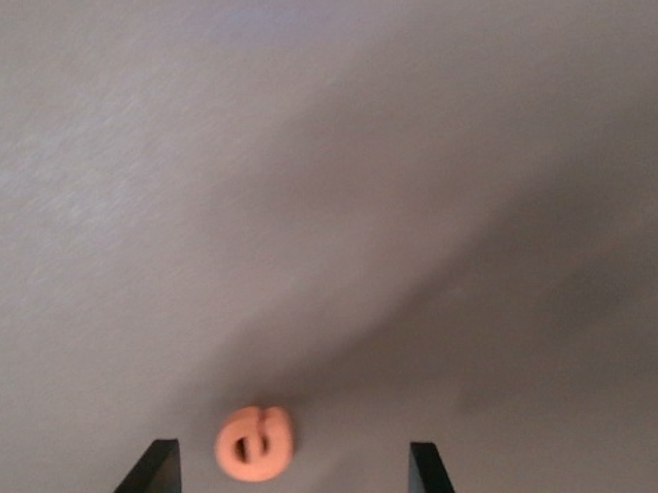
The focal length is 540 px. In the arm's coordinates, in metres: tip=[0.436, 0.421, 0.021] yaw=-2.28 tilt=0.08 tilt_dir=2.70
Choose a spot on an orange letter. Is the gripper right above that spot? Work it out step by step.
Orange letter: at (254, 443)
Spot straight below the gripper: (301, 420)
Offset right in the image ≈ -0.015 m
Offset up in the image ≈ -0.004 m
Image right, in the arm's axes = (cos(yaw), sin(yaw)) = (cos(-2.28), sin(-2.28)) = (-0.651, -0.759)
Image up, in the arm's axes = (-sin(yaw), cos(yaw)) = (0.759, -0.651)
Move = offset right · image right + offset up · image up = -0.015 · (-0.651, -0.759) + (-0.004) · (0.759, -0.651) = (0.007, 0.014) m
Goal = tip + move = (0.436, 0.421) + (0.007, 0.014) = (0.443, 0.435) m
Length of the move = √(0.007² + 0.014²) = 0.016 m
Lined up (within 0.02 m)? 0.016 < 0.02, so yes
